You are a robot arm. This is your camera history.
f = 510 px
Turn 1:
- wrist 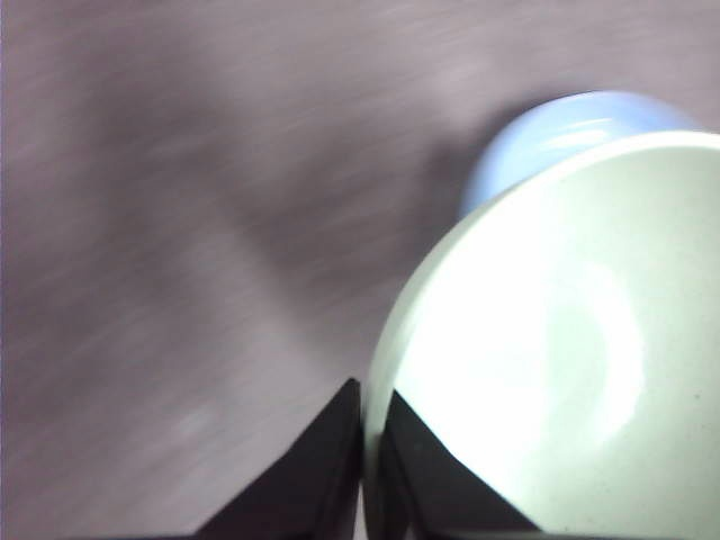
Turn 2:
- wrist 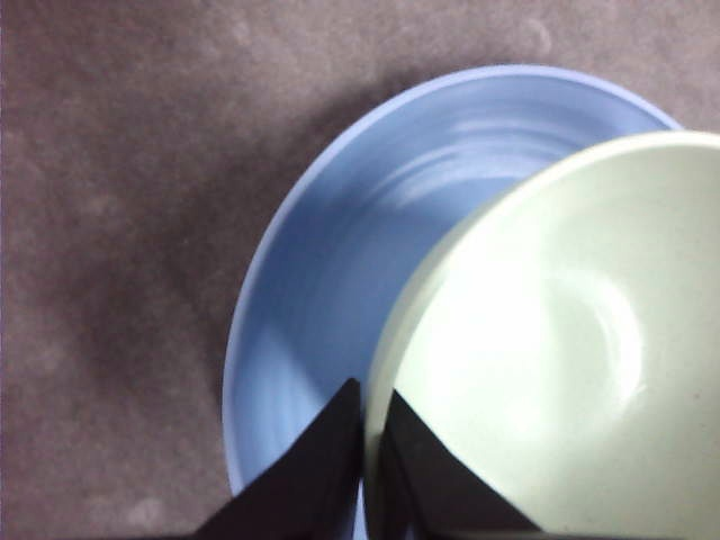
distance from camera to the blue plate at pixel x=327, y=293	15.9 centimeters
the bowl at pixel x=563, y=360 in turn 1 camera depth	15.5 centimeters
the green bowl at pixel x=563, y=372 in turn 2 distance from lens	16.9 centimeters
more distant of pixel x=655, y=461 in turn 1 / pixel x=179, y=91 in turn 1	Pixel x=179, y=91 in turn 1
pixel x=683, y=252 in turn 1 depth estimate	14.3 centimeters
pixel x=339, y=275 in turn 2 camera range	16.1 centimeters
